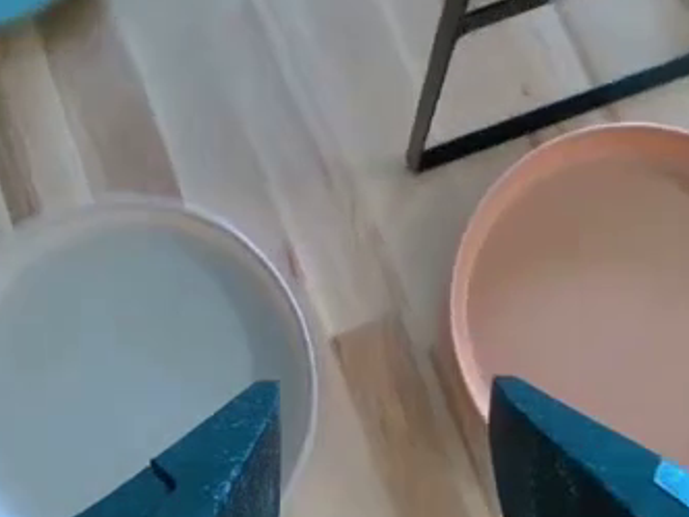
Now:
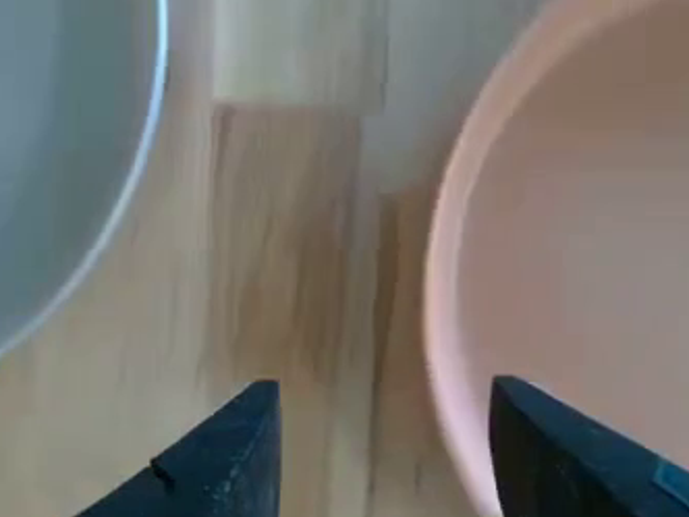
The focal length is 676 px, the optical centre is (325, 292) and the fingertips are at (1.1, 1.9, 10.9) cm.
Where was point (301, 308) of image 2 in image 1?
[410, 419]
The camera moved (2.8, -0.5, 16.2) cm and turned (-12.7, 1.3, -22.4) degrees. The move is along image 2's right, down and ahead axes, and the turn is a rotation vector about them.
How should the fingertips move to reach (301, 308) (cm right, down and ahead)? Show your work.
Same point in image 1: (410, 419)
Lens distortion: small
With the camera's turn undone = (410, 419) rotated by (12.7, -1.3, 22.4) degrees = (368, 291)
Disparity in x = 368 − 301 = 67 px
Pixels from centre = 368 − 325 = 43 px
Depth = (focal length × move right − pixels from centre × move ahead) / disparity = (676 × 2.8 − 43 × 16.2) / 67 = (1892.8 − 696.6) / 67 = 1196.2 / 67 = 17.9 cm
Right of the camera = (x − centre x) × depth / focal length = (301 − 325) × 17.9 / 676 = -0.6 cm
Down from the camera = (y − centre y) × depth / focal length = (308 − 292) × 17.9 / 676 = 0.4 cm
From the fingertips = (right, down, depth) − fingertips = (-0.6, 0.4, 17.9) − (1.1, 1.9, 10.9) = (-1.7, -1.5, 7.0) cm
Would closing now pinch that exact spot? no
